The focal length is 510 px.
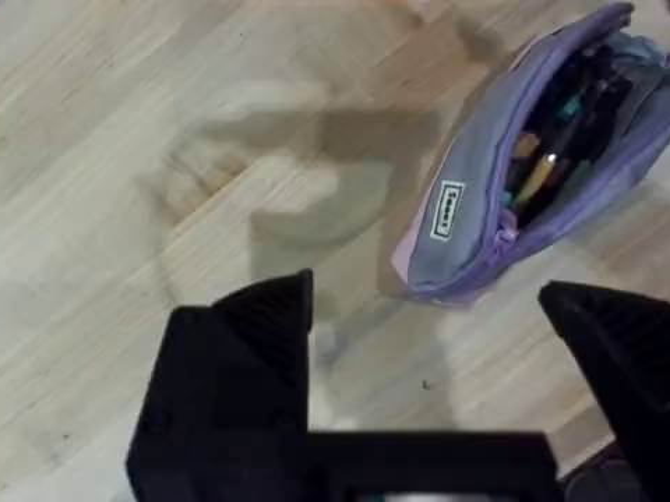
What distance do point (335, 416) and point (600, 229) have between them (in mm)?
257

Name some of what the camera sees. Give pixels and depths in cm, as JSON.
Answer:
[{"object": "open pouch", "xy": [554, 154], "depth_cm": 36.1}]

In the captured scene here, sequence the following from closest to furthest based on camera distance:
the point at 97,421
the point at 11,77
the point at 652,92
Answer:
1. the point at 652,92
2. the point at 11,77
3. the point at 97,421

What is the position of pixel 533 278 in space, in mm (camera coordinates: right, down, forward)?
(157, 22, 408)

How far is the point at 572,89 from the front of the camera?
36.7cm

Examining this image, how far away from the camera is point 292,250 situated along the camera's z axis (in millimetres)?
393

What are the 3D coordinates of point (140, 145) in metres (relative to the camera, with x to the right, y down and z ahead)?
(-0.146, -0.079, 0.375)

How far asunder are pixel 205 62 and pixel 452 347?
290mm

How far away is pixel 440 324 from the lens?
0.41 m

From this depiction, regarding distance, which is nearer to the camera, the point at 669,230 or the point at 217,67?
the point at 217,67

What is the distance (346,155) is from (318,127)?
0.03 meters

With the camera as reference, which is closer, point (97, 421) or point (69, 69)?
point (69, 69)

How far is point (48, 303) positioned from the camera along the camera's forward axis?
15.15 inches

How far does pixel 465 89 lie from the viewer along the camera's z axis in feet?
1.27

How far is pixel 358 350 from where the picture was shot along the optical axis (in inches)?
15.99

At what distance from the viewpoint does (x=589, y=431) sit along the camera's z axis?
0.43m

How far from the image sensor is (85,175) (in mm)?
375

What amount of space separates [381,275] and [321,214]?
2.65 inches
